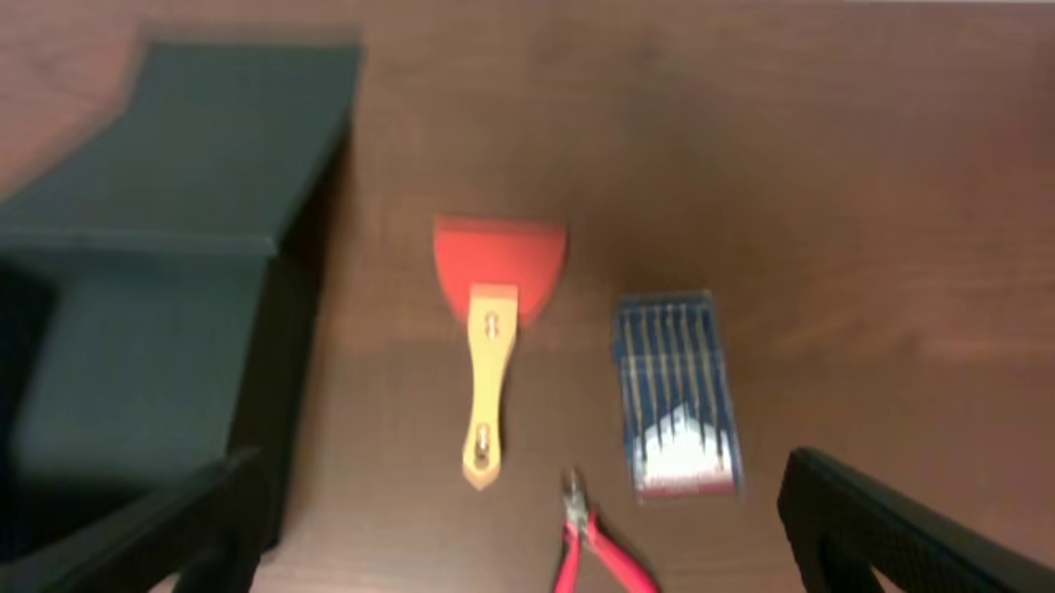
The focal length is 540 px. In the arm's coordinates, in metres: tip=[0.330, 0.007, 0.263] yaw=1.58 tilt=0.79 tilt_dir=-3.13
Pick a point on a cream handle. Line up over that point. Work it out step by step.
Cream handle: at (492, 297)
Spot straight below the gripper: (526, 493)
Offset right in the picture ≈ -0.025 m
Offset up in the picture ≈ 0.131 m
Picture right, in the arm's axes = (cos(yaw), sin(yaw)) = (cos(1.58), sin(1.58)) = (-0.009, 1.000)
Picture up, in the arm's axes = (-sin(yaw), cos(yaw)) = (-1.000, -0.009)
Move = offset right · picture right + offset up · picture up = -0.025 · (-0.009, 1.000) + 0.131 · (-1.000, -0.009) = (-0.131, -0.026) m
Target = tip + move = (0.330, 0.007) + (-0.131, -0.026) = (0.199, -0.019) m
Length of the move = √((-0.131)² + (-0.026)²) = 0.134 m
Lined up before moving (within 0.02 m)? 0.134 ≥ 0.02, so no
